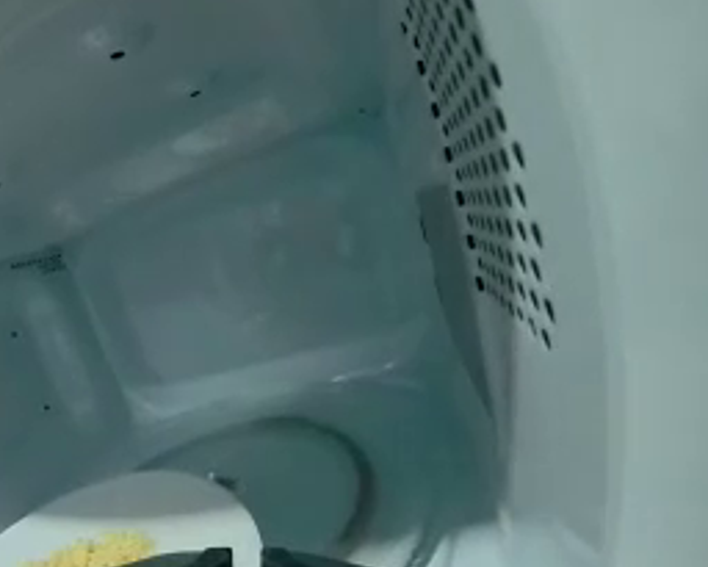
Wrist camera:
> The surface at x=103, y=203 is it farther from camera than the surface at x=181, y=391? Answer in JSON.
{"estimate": false}
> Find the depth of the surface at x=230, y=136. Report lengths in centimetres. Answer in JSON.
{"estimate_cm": 24.5}
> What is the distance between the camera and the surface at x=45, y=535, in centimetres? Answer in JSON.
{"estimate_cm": 11.3}
